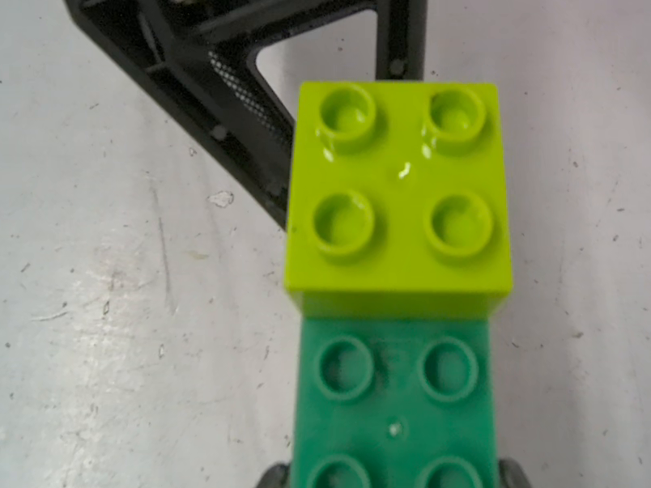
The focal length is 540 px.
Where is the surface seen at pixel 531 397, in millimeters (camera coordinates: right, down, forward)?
(62, 42, 161)

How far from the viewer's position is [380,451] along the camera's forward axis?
0.258ft

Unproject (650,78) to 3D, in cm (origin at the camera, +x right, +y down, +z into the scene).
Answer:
(12.9, -6.1, 19.6)

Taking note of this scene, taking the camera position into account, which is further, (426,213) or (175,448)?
(175,448)

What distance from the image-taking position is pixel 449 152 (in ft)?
0.257

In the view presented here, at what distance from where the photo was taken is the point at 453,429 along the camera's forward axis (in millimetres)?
79

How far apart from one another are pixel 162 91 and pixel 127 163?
9.0cm

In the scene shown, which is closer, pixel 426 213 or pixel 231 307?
pixel 426 213

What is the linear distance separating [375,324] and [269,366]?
3.47 inches

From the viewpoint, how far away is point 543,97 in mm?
193

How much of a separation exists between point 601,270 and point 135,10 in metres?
0.153

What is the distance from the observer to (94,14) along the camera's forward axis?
3.74 inches

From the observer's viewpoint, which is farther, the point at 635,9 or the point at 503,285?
the point at 635,9

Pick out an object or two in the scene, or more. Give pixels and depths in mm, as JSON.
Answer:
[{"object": "dark green crossbar", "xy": [396, 416], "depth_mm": 80}]

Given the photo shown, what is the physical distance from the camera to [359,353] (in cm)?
8.2

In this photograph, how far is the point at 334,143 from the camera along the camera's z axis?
0.259 ft

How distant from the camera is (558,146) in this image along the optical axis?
187 millimetres

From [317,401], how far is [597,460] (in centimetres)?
11.5
